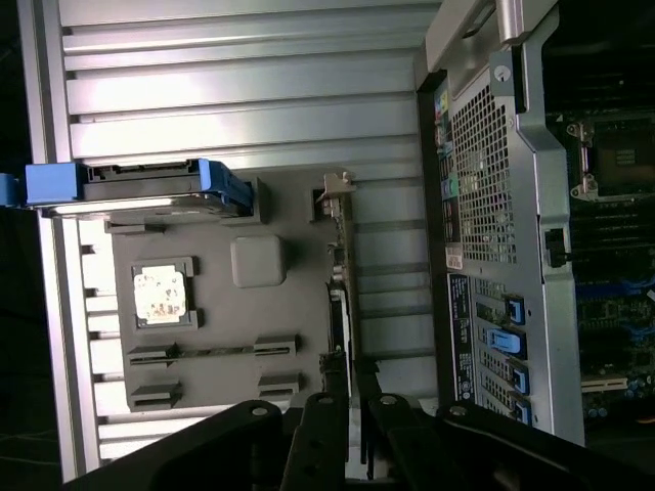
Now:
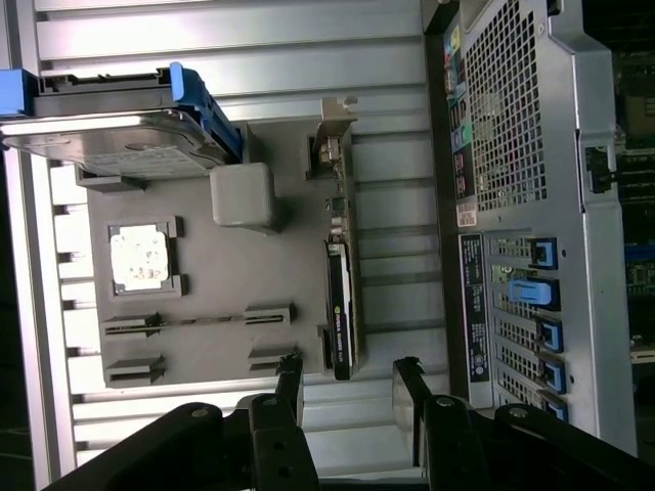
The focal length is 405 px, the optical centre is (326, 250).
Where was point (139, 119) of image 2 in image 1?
[171, 200]
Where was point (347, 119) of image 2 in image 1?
[347, 191]
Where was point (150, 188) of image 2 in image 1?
[169, 231]
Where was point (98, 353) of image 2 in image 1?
[121, 378]
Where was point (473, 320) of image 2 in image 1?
[460, 350]
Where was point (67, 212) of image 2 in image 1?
[92, 251]
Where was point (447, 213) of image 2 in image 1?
[437, 254]
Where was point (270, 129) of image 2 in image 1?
[277, 177]
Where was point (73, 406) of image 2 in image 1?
[98, 427]
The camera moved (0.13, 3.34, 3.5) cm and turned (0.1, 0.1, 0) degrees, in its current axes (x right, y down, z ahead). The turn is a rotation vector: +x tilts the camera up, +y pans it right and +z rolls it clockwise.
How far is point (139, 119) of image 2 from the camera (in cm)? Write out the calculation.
In image 1: (171, 200)
Lens distortion: small
Without the rotation = (171, 200) rotated by (-0.1, -0.1, 0) degrees = (170, 201)
Shift in y = 201 − 119 = 82 px
Pixels from centre = 201 − 250 = -49 px
Depth = (focal length × move down − pixels from centre × move ahead) / shift = (405 × 3.34 − (-49) × 3.5) / 82 = (1352.7 − (-171.5)) / 82 = 1524.2 / 82 = 18.6 cm
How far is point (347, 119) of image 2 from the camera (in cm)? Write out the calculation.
In image 1: (347, 191)
Lens distortion: small
Without the rotation = (347, 191) rotated by (-0.1, -0.1, 0) degrees = (346, 192)
Shift in y = 192 − 119 = 73 px
Pixels from centre = 192 − 250 = -58 px
Depth = (focal length × move down − pixels from centre × move ahead) / shift = (405 × 3.34 − (-58) × 3.5) / 73 = (1352.7 − (-203)) / 73 = 1555.7 / 73 = 21.3 cm
